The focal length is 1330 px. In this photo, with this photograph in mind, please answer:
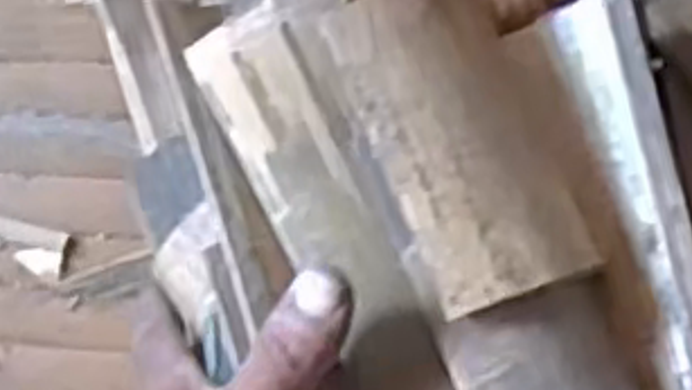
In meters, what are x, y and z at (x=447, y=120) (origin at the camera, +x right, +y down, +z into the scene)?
(0.031, -0.023, 0.416)

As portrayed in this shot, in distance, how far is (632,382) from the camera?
42.9 centimetres

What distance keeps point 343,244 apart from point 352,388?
0.150ft

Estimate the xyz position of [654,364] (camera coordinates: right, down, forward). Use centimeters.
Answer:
(9.9, 5.4, 43.5)

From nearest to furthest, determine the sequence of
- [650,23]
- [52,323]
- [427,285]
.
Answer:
[427,285]
[650,23]
[52,323]

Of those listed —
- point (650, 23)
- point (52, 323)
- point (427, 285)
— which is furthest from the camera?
point (52, 323)

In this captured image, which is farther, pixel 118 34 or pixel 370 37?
pixel 118 34

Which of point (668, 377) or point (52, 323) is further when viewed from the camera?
point (52, 323)

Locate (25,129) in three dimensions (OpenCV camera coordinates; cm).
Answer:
(-13.0, -2.7, 53.7)

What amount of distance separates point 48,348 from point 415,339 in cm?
18.6

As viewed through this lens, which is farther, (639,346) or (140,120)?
(140,120)

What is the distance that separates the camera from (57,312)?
532 millimetres

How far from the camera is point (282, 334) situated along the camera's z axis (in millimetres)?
389

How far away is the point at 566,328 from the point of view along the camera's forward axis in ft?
1.35

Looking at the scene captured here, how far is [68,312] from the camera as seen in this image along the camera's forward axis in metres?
0.53

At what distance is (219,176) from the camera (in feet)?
1.41

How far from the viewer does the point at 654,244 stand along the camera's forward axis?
434 millimetres

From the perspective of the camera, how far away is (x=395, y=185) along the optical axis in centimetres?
41.1

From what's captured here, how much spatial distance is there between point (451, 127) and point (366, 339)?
2.80 inches

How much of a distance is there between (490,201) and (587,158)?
0.170ft

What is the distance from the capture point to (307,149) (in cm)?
42.6

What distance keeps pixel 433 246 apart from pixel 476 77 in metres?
0.06

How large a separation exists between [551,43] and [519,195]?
0.224ft
